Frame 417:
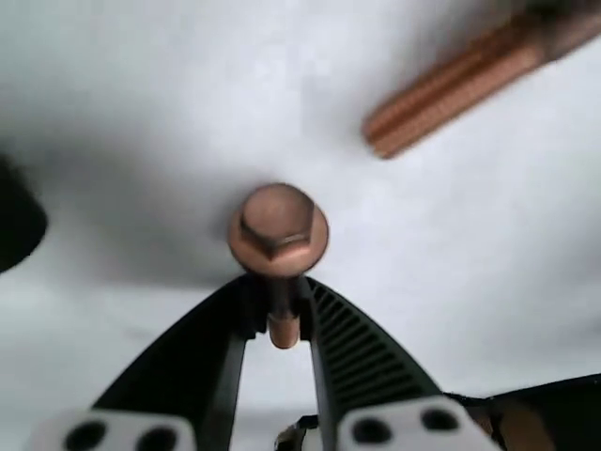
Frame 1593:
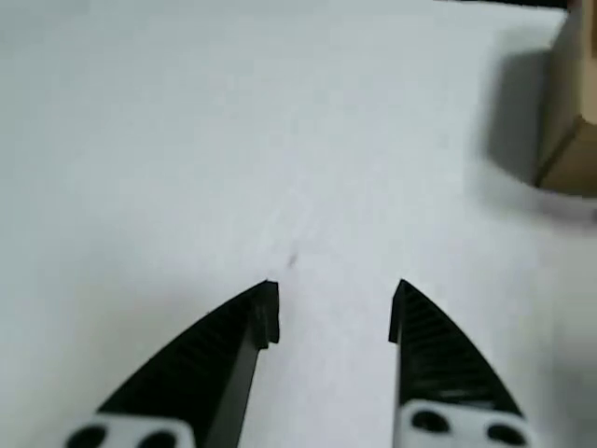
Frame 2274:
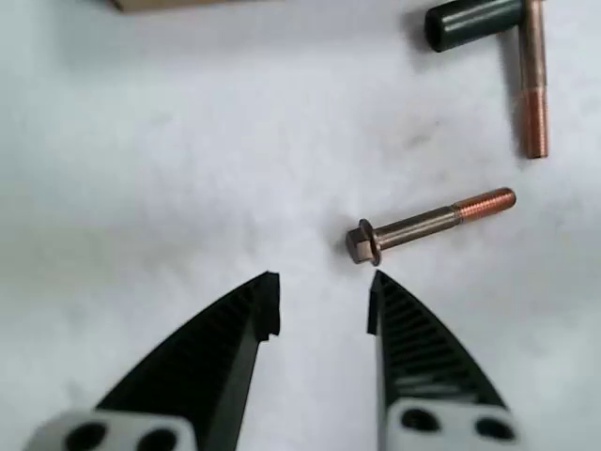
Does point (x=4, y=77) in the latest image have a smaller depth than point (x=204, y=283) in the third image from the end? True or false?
False.
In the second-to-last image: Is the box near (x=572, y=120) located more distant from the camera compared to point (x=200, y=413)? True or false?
True.
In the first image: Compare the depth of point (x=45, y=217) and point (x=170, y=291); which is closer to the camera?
Point (x=45, y=217).
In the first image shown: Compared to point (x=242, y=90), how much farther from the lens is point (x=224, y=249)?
Roughly 3.6 cm.
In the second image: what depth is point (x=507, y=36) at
Roughly 33.5 cm.
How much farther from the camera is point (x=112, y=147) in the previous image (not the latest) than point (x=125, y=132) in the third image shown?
8.8 cm.
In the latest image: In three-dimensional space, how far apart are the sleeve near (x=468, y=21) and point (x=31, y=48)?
Roughly 19.1 cm.
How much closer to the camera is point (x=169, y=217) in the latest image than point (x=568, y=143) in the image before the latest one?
3.6 cm.
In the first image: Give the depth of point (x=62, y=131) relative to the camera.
Roughly 7.9 cm.
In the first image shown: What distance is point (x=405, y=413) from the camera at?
Roughly 7.6 cm.
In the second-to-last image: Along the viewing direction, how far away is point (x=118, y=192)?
Roughly 25.1 cm.
